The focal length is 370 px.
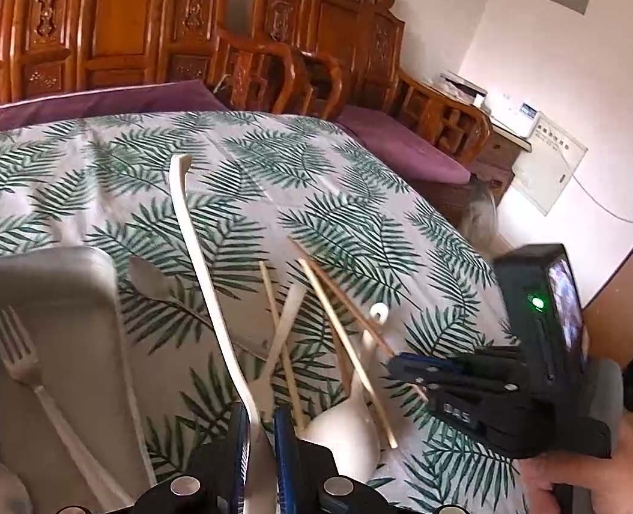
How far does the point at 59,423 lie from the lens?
159 mm

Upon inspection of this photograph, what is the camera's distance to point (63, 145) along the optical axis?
1.351 feet

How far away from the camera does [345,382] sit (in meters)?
0.27

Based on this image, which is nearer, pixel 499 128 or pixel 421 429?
pixel 421 429

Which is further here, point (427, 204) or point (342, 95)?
point (342, 95)

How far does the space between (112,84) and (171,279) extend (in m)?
1.03

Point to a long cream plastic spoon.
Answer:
[202, 275]

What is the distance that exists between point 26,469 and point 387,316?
1.034 ft

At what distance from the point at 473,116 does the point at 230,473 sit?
1419 millimetres

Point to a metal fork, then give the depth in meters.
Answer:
(22, 359), 0.179 meters

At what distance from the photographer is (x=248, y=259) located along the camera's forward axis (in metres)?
0.34

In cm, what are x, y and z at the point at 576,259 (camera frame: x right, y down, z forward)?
(121.2, -5.0, 140.7)

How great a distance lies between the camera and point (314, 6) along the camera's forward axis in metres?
1.18

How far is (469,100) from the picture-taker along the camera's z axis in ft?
5.25

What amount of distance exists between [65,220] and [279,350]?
0.25m

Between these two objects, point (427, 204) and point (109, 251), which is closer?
point (109, 251)

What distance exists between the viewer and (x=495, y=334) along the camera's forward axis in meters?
0.39

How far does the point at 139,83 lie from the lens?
3.323ft

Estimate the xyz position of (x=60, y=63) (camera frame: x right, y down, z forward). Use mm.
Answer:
(-734, -648, 823)
